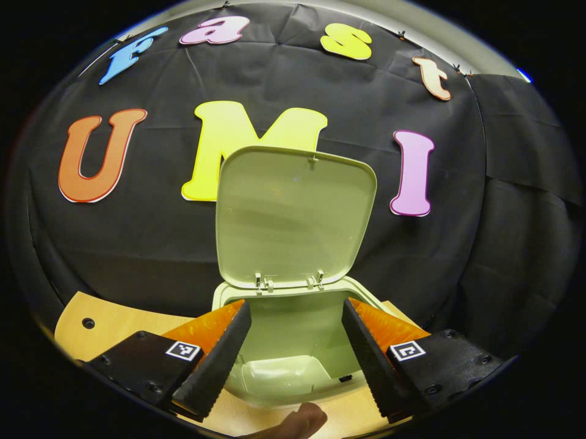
How far does the bin at column 361, row 289 lie from the point of view of this shot?
(1) 11.6 centimetres
(2) 51.1 centimetres
(3) 24.3 centimetres
(3)
Compute the depth of the spot at column 431, row 278 in camera coordinates.
(1) 29.2 centimetres
(2) 15.2 centimetres
(3) 55.9 centimetres
(3)
which of the spot at column 209, row 139 and the spot at column 407, row 161 does the camera see from farther away
(1) the spot at column 407, row 161
(2) the spot at column 209, row 139
(1)
